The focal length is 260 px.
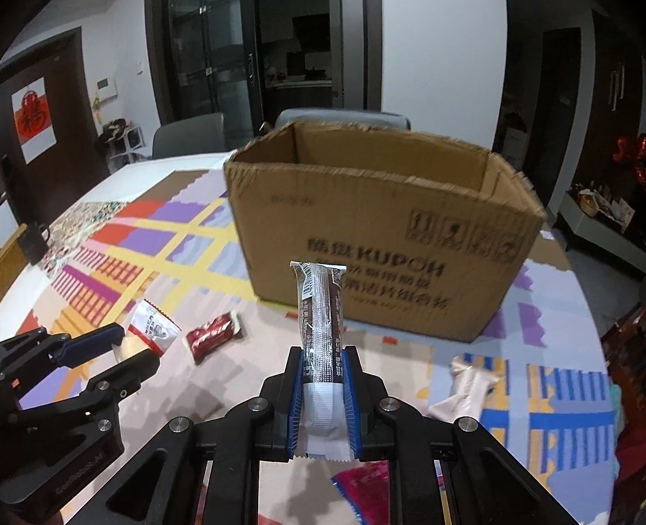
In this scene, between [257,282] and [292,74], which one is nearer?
[257,282]

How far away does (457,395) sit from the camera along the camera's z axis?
16.3 cm

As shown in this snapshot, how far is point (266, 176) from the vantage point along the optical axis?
0.169m

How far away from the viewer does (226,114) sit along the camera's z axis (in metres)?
1.502

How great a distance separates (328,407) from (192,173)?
2.230 ft

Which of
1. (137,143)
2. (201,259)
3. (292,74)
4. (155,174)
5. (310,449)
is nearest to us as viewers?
(310,449)

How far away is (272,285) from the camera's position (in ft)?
0.816

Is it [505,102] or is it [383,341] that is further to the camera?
[505,102]

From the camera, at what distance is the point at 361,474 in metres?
0.134

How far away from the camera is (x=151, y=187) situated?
1.889ft

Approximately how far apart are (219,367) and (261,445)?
0.183 m

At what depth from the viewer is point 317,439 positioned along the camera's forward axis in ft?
0.291

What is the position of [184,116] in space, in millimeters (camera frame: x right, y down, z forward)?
(-1036, -1130, 1567)

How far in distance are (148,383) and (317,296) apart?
0.213 m

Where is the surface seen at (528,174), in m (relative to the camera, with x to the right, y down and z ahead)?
(2.494, -1.136, 2.355)

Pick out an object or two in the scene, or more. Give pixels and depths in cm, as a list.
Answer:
- wrapped bar [320, 326]: 11.4 cm
- bench [216, 373]: 21.2 cm

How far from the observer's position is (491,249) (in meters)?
0.150

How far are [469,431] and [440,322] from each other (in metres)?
0.169
